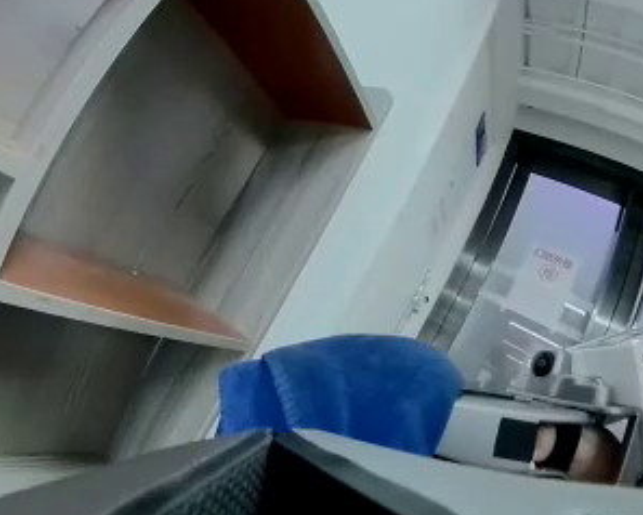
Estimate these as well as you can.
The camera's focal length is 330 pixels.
Prompt: At what distance from the camera does the surface at (525, 308) appear? Reply in plain English.
Response: About 188.9cm.

Prompt: How far does the camera sit from the surface at (200, 327)? Reply in plain English.
Response: I'd estimate 26.9cm.

Prompt: depth from camera for the surface at (356, 228)
Reply in plain English.
Response: Roughly 73.2cm from the viewpoint.

Prompt: The surface at (397, 202) is how far from the camera? Reply in plain English.
Response: Looks like 83.5cm.

Prompt: For the surface at (499, 163) and the surface at (306, 187), whose distance to the camera is larger? Reply in plain English.
Response: My answer is the surface at (499, 163).

